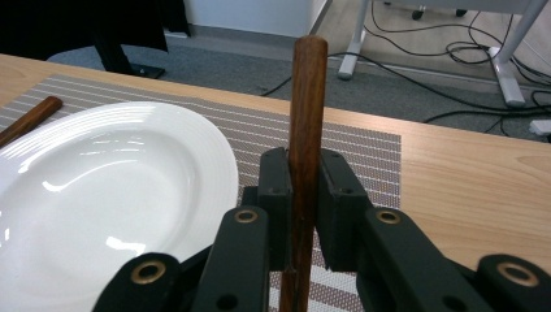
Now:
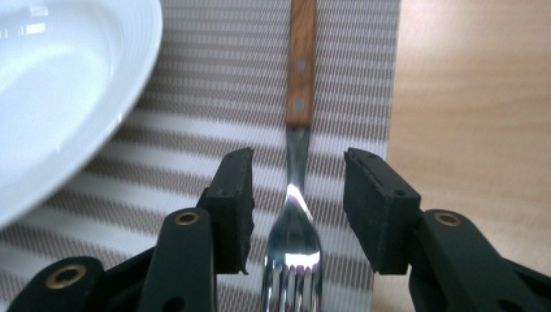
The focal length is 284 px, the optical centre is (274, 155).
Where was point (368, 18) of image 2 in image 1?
[378, 179]
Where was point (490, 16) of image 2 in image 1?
[462, 191]
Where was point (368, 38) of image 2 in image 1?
[379, 196]
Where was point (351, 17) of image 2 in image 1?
[366, 176]
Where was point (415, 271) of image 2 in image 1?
on the gripper
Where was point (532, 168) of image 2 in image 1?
out of view
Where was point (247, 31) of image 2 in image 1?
hidden
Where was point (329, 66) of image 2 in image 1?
hidden
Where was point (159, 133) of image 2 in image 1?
hidden
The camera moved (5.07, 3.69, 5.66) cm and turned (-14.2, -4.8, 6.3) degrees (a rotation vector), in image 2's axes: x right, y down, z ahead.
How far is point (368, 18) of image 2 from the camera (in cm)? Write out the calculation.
In image 1: (378, 179)
Lens distortion: small
With the camera's turn undone = (378, 179) rotated by (14.2, 4.8, -6.3) degrees = (406, 94)
Parallax in y = 94 − 18 = 76 px
Pixels from centre = 94 − 155 = -61 px
Depth = (focal length × move down − pixels from centre × move ahead) / parallax = (284 × 3.69 − (-61) × 5.66) / 76 = (1047.96 − (-345.26)) / 76 = 1393.22 / 76 = 18.3 cm
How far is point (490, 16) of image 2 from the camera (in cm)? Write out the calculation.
In image 1: (462, 191)
Lens distortion: small
With the camera's turn undone = (462, 191) rotated by (14.2, 4.8, -6.3) degrees = (499, 97)
Parallax in y = 97 − 16 = 81 px
Pixels from centre = 97 − 155 = -58 px
Depth = (focal length × move down − pixels from centre × move ahead) / parallax = (284 × 3.69 − (-58) × 5.66) / 81 = (1047.96 − (-328.28)) / 81 = 1376.24 / 81 = 17.0 cm
